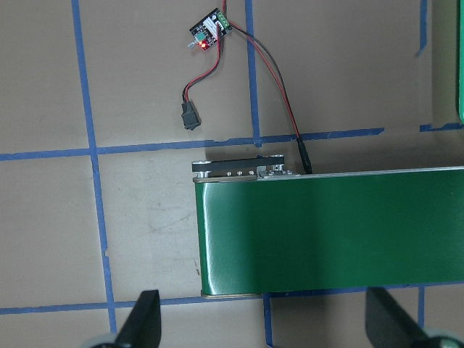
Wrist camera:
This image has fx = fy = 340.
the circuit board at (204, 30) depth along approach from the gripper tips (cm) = 33
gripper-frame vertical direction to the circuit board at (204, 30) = up
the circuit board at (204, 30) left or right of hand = left
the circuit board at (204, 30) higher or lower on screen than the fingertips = higher
